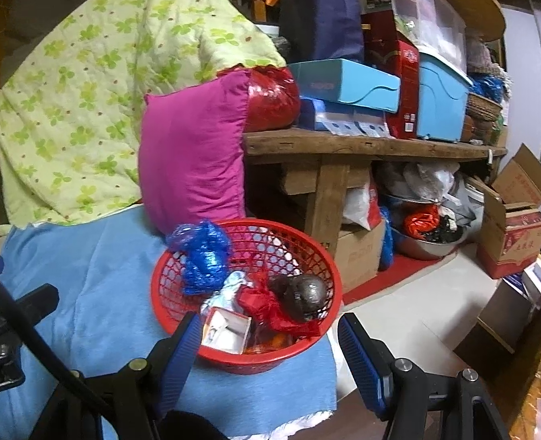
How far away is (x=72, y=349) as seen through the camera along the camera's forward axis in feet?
0.932

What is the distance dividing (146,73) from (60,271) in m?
0.720

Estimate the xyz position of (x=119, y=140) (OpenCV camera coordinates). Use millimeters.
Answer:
(-673, -381, 928)

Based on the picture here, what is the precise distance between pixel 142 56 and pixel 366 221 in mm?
1028

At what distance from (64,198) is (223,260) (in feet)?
3.093

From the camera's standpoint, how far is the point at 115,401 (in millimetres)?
53

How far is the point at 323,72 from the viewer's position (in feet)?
1.691

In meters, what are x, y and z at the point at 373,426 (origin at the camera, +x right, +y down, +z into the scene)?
(0.217, 0.415, 0.342)

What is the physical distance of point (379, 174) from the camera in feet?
3.634

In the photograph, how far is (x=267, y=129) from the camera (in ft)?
1.682

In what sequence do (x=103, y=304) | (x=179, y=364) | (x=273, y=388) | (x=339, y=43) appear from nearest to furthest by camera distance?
1. (x=179, y=364)
2. (x=273, y=388)
3. (x=103, y=304)
4. (x=339, y=43)

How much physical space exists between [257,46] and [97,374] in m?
0.855

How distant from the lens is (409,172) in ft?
3.303

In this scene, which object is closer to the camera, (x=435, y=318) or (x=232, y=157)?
(x=232, y=157)

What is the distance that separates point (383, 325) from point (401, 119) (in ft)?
2.393

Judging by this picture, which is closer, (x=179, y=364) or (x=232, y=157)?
(x=179, y=364)

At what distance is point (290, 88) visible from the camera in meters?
0.486

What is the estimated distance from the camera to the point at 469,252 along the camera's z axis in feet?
3.892

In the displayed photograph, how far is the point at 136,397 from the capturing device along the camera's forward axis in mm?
57

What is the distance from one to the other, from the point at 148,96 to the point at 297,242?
1.846ft

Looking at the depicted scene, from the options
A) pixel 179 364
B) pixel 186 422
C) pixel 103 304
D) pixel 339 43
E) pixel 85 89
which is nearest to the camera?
pixel 179 364

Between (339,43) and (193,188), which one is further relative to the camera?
(339,43)

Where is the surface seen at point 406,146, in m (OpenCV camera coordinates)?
(0.397, -0.227, 0.631)
